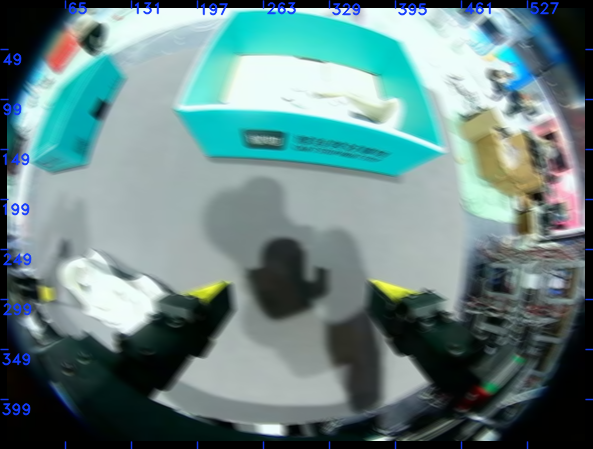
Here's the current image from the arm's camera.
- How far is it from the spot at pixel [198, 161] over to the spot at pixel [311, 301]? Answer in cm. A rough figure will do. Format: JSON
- {"estimate_cm": 31}
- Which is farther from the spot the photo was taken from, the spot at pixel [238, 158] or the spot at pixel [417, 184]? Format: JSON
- {"estimate": "spot at pixel [417, 184]"}
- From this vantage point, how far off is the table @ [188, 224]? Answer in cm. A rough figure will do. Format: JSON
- {"estimate_cm": 28}
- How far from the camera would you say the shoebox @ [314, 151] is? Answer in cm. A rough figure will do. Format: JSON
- {"estimate_cm": 28}
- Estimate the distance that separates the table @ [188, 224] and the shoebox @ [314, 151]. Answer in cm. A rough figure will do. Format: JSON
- {"estimate_cm": 24}
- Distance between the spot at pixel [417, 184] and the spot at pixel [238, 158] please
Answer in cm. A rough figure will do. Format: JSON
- {"estimate_cm": 37}
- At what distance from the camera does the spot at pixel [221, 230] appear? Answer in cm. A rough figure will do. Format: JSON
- {"estimate_cm": 29}
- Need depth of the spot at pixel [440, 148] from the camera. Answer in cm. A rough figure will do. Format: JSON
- {"estimate_cm": 21}
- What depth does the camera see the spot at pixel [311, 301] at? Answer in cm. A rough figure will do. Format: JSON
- {"estimate_cm": 30}
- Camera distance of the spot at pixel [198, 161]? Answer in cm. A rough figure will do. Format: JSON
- {"estimate_cm": 29}
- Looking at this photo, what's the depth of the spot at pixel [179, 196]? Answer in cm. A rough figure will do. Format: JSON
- {"estimate_cm": 28}
